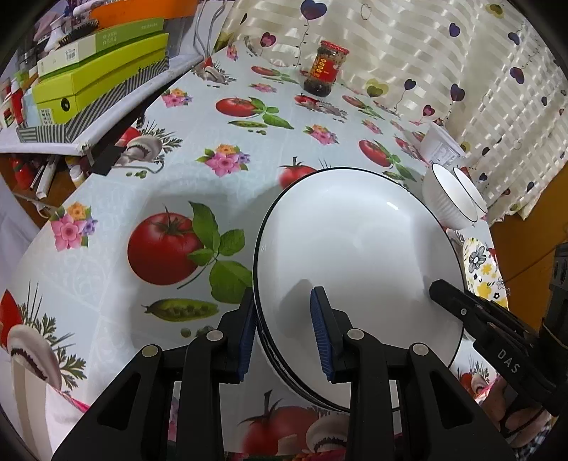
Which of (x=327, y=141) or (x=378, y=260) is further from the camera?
(x=327, y=141)

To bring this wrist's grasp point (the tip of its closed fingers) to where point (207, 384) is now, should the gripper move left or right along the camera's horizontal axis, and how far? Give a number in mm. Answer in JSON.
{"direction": "left", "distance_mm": 22}

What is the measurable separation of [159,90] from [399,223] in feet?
1.60

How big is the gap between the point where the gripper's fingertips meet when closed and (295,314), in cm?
1.6

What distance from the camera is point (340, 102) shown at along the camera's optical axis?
1.426ft

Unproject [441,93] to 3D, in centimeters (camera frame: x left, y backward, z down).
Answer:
(-51.1, -44.2, -46.6)

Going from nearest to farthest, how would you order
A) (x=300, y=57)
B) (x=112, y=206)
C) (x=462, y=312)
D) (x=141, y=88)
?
(x=462, y=312) → (x=112, y=206) → (x=141, y=88) → (x=300, y=57)

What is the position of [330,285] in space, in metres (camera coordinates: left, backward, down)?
(-0.034, -0.149, 0.033)

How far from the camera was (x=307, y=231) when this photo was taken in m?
0.16

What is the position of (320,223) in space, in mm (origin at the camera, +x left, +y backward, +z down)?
(-29, -163, -11)

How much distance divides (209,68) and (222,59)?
6.2 cm

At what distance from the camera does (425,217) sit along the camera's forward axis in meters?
0.17

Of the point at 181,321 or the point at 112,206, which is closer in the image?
the point at 181,321

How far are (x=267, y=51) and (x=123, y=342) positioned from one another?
26.98 inches

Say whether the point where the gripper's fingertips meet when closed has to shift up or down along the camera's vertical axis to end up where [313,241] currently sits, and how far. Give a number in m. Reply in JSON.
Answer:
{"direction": "up", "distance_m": 0.032}

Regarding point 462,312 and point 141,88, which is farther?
point 141,88

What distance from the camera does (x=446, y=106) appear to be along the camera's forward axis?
1.557 feet

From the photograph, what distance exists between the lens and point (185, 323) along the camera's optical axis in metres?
0.14

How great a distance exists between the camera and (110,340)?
0.362ft

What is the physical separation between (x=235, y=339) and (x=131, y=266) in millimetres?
125

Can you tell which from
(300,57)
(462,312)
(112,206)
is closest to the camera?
(462,312)

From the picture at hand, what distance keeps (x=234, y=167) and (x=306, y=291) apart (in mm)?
155

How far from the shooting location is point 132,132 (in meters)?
0.21

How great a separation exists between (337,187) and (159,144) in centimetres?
20.9

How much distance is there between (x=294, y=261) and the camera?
0.15 m

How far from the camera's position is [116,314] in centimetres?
12.2

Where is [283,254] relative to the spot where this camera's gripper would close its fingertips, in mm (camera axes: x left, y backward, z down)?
(-1, -15, -24)
